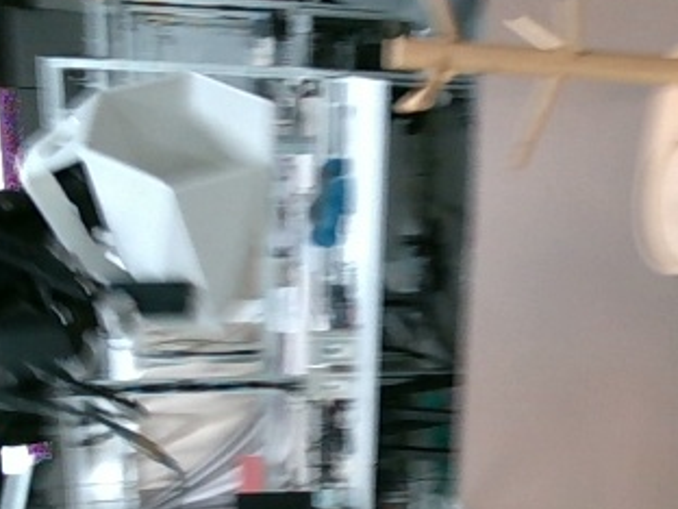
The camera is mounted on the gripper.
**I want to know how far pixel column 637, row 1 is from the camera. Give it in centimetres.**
roughly 89.0 centimetres

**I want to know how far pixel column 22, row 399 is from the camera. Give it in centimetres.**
roughly 48.2 centimetres

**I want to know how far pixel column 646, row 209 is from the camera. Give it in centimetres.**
roughly 83.3 centimetres

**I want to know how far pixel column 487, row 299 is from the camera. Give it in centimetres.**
roughly 142.3 centimetres

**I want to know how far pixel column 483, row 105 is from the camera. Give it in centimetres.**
roughly 144.2 centimetres

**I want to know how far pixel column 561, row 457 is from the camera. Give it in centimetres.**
roughly 109.2 centimetres

